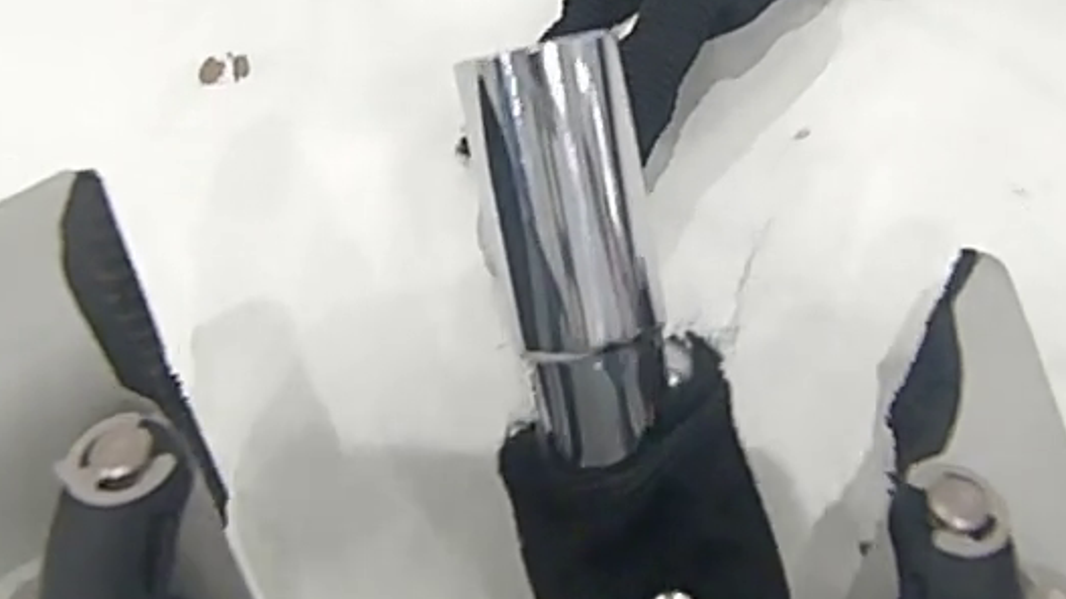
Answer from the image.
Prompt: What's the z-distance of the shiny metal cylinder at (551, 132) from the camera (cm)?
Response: It's roughly 10 cm from the lens.

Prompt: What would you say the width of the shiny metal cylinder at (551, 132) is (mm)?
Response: Around 17 mm, I'd say.

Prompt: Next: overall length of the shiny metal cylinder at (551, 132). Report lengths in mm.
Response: About 47 mm, I think.

